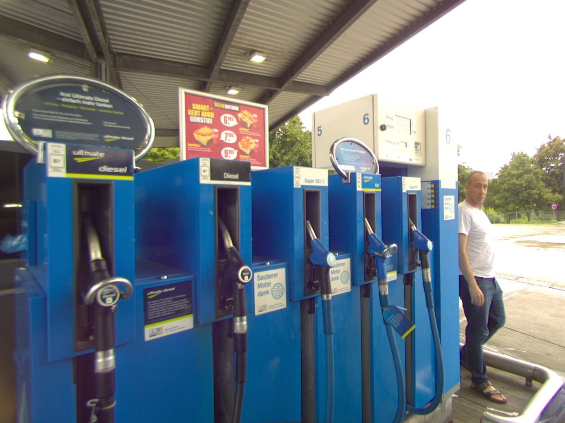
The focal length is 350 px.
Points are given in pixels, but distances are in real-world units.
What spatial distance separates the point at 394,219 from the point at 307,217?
28.5m

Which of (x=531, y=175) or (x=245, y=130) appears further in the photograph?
(x=531, y=175)

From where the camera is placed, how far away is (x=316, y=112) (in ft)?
7.41

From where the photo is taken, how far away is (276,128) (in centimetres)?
167

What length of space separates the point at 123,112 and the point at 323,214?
1174mm

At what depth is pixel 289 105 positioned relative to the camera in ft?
5.00

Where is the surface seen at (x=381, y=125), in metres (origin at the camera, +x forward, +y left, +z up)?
(1.79, -0.52, 0.43)

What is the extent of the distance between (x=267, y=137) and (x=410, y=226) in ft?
4.21

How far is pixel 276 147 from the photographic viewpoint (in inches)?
65.7

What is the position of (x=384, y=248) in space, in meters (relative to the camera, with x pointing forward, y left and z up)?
(12.60, -3.70, -1.31)

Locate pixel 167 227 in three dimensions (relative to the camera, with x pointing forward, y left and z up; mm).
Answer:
(2429, 781, -108)

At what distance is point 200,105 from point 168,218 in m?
0.88

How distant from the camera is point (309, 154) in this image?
5.13 feet

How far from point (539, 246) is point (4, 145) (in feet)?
56.1

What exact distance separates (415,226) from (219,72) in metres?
1.59

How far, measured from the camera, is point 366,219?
81.2 inches

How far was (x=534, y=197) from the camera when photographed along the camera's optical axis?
47.0 meters

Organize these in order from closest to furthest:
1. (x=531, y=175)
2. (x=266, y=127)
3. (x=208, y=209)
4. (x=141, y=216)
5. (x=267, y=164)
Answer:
(x=266, y=127), (x=267, y=164), (x=208, y=209), (x=141, y=216), (x=531, y=175)

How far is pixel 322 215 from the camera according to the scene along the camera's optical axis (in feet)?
6.56

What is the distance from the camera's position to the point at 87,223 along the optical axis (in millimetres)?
1406

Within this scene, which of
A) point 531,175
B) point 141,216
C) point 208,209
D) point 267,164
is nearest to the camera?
point 267,164

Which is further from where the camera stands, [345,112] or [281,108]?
[345,112]
